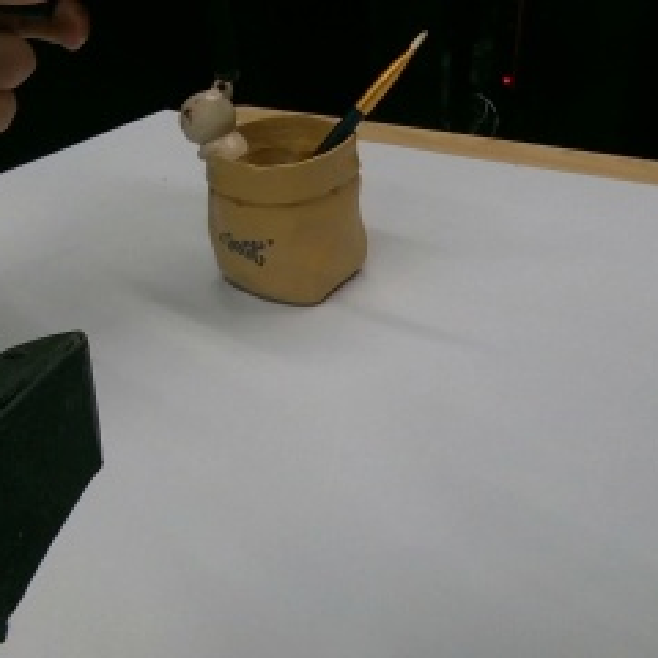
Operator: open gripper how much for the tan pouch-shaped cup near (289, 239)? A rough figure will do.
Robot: 8 centimeters
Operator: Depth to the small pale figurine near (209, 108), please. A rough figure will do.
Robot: 27 centimeters
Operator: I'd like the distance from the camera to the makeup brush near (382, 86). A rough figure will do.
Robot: 27 centimeters
